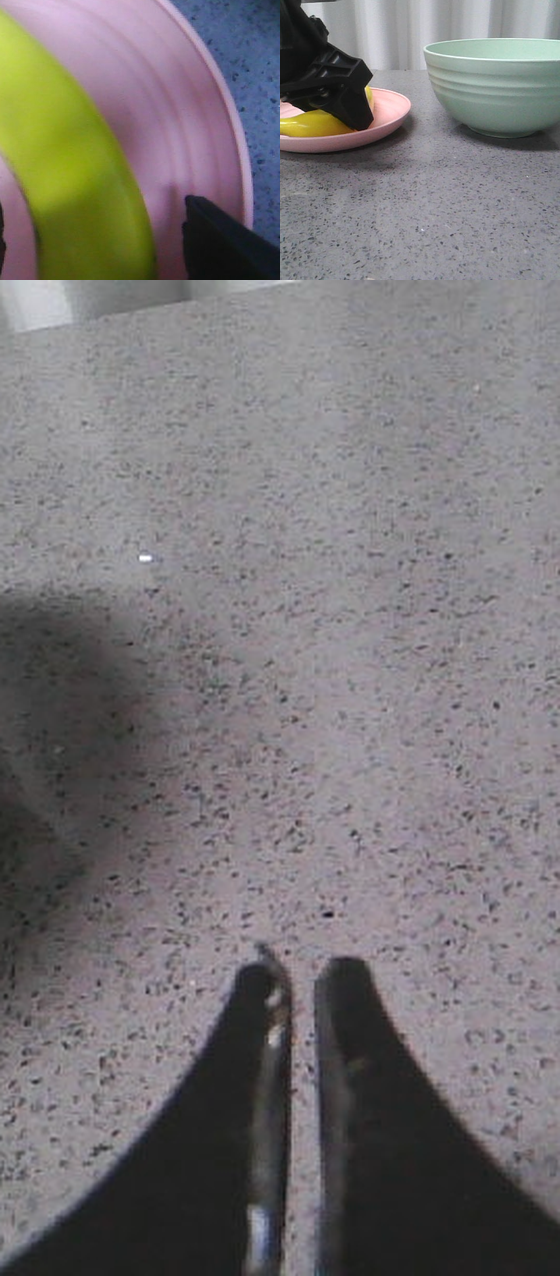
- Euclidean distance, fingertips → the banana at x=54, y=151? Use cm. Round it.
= 3
